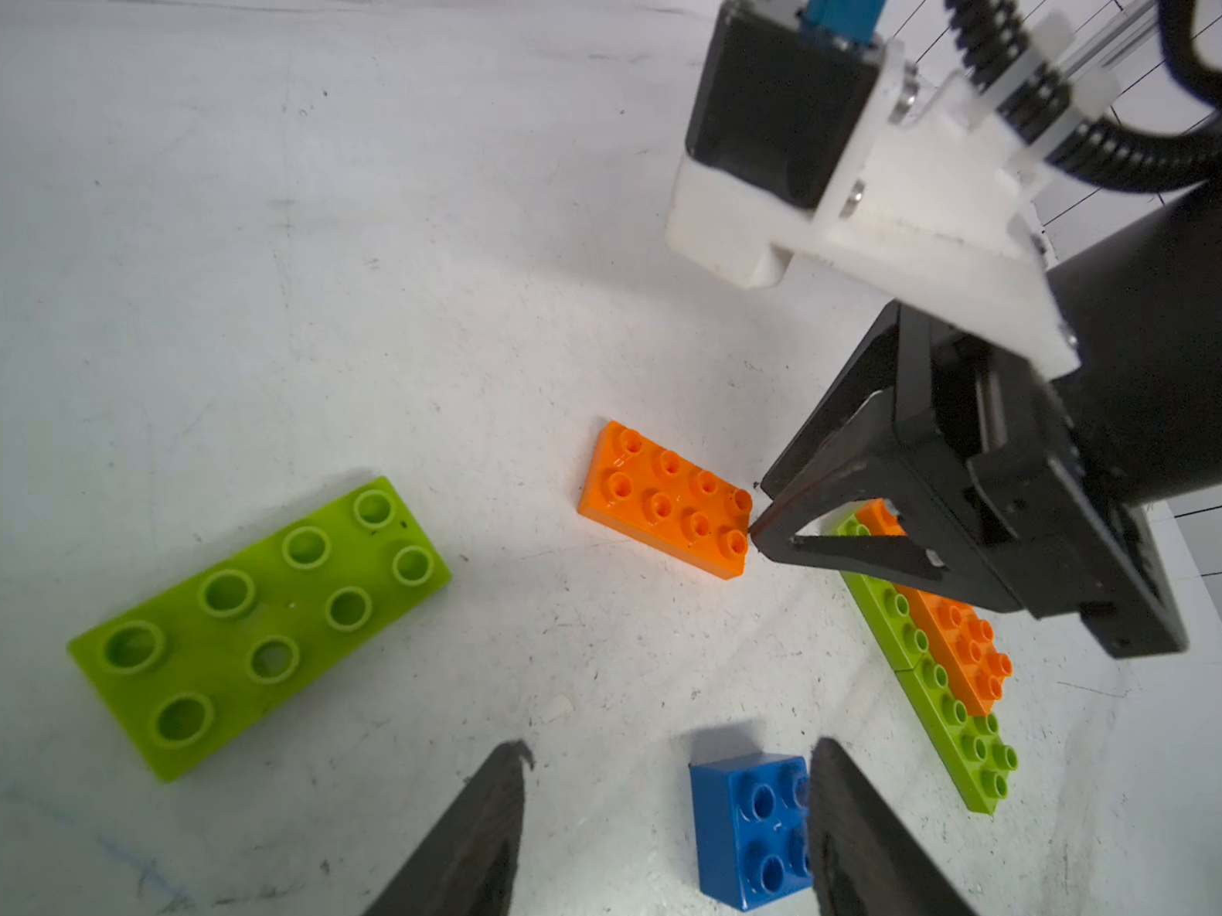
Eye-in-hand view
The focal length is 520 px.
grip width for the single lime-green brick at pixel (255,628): 3.0 cm
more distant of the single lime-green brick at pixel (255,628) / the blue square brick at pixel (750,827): the blue square brick
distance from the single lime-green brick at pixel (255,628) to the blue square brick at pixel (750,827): 13.3 cm
